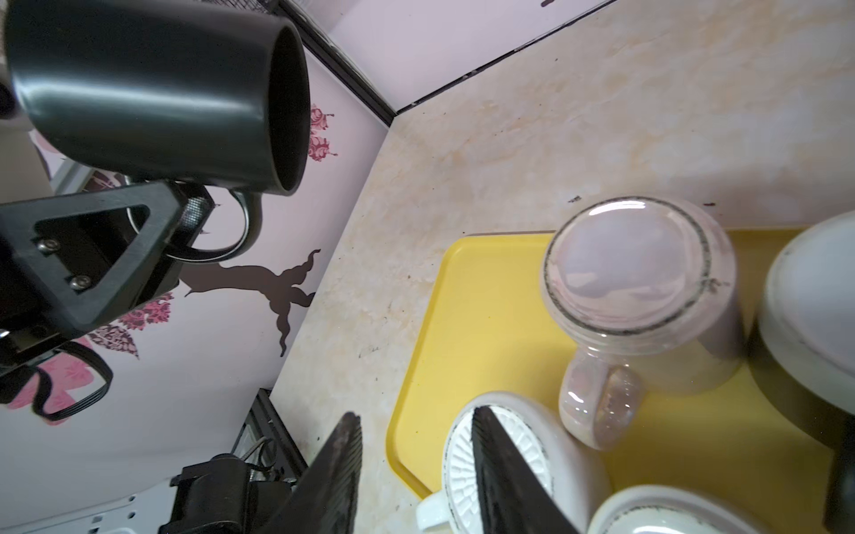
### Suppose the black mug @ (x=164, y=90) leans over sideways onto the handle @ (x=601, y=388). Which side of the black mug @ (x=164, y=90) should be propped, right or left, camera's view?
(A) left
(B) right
B

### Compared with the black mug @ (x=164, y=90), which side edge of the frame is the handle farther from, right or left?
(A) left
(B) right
A

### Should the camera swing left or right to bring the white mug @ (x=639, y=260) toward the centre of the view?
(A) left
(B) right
B

